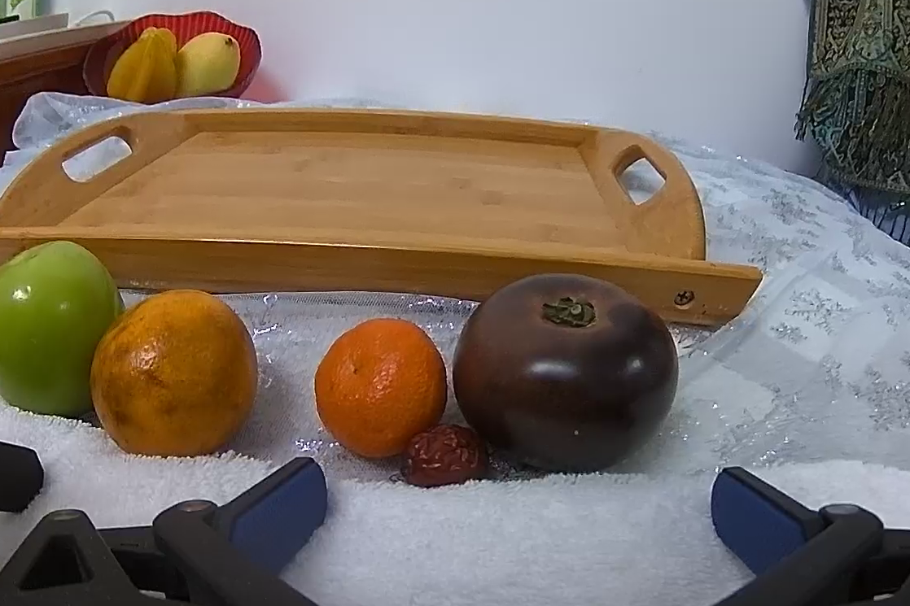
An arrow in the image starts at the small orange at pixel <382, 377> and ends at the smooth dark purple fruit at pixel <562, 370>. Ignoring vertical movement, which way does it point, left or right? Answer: Right.
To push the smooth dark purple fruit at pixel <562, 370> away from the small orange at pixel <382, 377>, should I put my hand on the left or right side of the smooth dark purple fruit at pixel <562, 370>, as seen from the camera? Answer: Left.
